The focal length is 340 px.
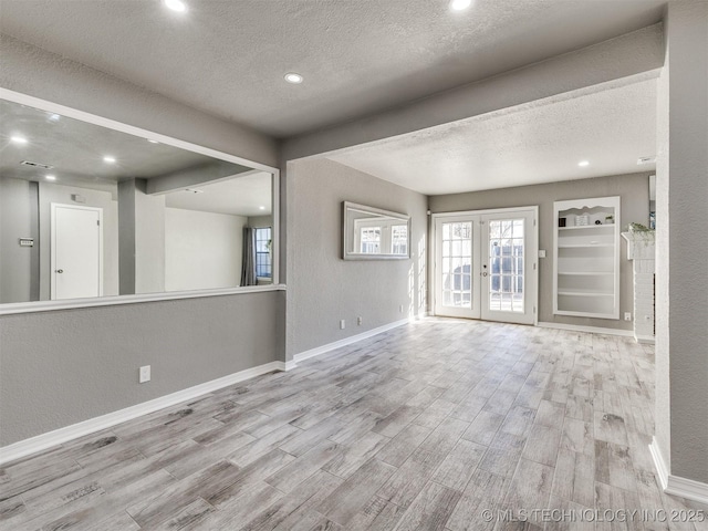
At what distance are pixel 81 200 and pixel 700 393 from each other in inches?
154

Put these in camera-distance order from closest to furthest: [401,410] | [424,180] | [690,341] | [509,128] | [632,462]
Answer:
[690,341]
[632,462]
[401,410]
[509,128]
[424,180]

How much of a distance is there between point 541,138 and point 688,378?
2921 mm

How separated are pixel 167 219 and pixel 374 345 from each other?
10.1 ft

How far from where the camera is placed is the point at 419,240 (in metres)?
6.91

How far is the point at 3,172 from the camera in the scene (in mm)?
2084

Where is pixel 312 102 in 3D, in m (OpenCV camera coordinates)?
(-0.36, -1.40, 2.90)

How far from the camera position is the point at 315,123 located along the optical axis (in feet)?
11.0

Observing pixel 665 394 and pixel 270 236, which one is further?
pixel 270 236

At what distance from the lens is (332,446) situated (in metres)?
2.25

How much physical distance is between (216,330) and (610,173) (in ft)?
20.0

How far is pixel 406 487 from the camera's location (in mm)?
1843

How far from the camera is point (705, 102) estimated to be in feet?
5.54

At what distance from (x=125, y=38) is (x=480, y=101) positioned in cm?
237

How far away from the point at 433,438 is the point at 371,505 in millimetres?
779

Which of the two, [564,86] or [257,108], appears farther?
[257,108]

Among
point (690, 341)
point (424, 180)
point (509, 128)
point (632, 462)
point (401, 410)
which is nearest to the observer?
point (690, 341)

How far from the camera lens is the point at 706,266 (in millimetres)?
1683

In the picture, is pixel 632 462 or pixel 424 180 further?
pixel 424 180

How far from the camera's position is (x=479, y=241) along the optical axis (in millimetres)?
6723

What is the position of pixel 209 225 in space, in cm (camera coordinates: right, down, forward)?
(-140, -39, 328)

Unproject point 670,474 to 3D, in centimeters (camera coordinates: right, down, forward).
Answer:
(167, 110, 179)

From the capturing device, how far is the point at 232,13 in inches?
72.9
